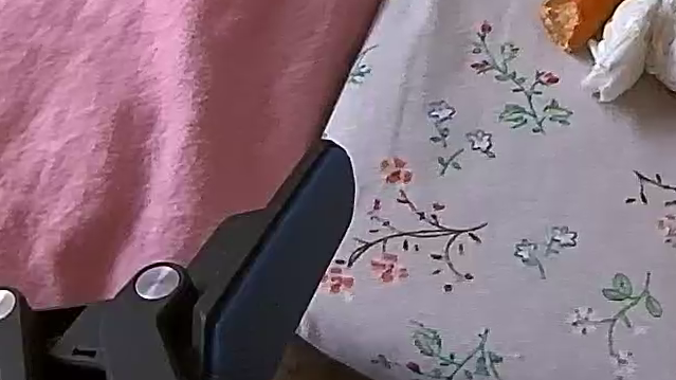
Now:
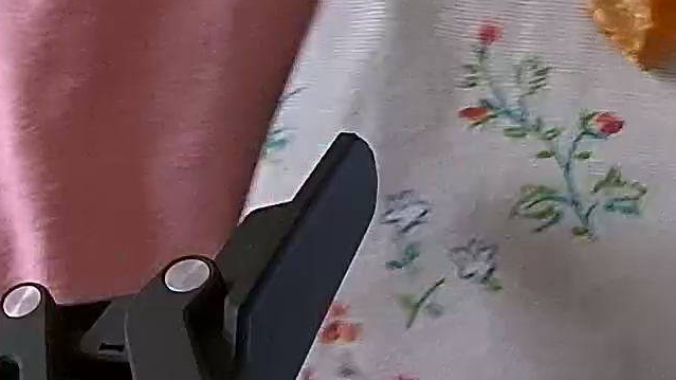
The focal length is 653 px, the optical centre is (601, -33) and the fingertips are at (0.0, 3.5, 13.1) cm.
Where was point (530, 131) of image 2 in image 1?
[509, 78]
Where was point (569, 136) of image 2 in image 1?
[530, 82]
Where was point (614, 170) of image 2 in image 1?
[554, 101]
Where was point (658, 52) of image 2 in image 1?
[577, 45]
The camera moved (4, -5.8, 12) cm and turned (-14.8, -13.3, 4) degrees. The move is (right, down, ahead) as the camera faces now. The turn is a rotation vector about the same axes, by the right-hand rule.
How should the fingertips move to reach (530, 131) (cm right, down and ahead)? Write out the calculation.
Match in image 1: (509, 78)
Lens distortion: small
Corrected for the turn = (509, 78) rotated by (14.8, 13.3, -4) degrees = (664, -92)
Parallax in y = -92 - 131 = -223 px
Pixels from centre = -92 - (-33) = -59 px
Depth = (focal length * move down - pixels from centre * move ahead) / parallax = (653 * (-5.8) - (-59) * 12) / (-223) = (-3787.4 - (-708)) / (-223) = -3079.4 / (-223) = 13.8 cm
Right of the camera = (x - centre x) * depth / focal length = (530 - 601) * 13.8 / 653 = -1.5 cm
Down from the camera = (y - centre y) * depth / focal length = (131 - (-33)) * 13.8 / 653 = 3.5 cm
Offset = (right, down, depth) - fingertips = (-1.5, 3.5, 13.8) - (0.0, 3.5, 13.1) = (-1.5, 0.0, 0.7) cm
Would the fingertips close on that exact spot? maybe
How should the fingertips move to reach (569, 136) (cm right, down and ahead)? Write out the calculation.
Match in image 1: (530, 82)
Lens distortion: small
Corrected for the turn = (530, 82) rotated by (14.8, 13.3, -4) degrees = (685, -89)
Parallax in y = -89 - 136 = -225 px
Pixels from centre = -89 - (-33) = -56 px
Depth = (focal length * move down - pixels from centre * move ahead) / parallax = (653 * (-5.8) - (-56) * 12) / (-225) = (-3787.4 - (-672)) / (-225) = -3115.4 / (-225) = 13.8 cm
Right of the camera = (x - centre x) * depth / focal length = (569 - 601) * 13.8 / 653 = -0.7 cm
Down from the camera = (y - centre y) * depth / focal length = (136 - (-33)) * 13.8 / 653 = 3.6 cm
Offset = (right, down, depth) - fingertips = (-0.7, 3.6, 13.8) - (0.0, 3.5, 13.1) = (-0.7, 0.1, 0.7) cm
Would the fingertips close on that exact spot? maybe
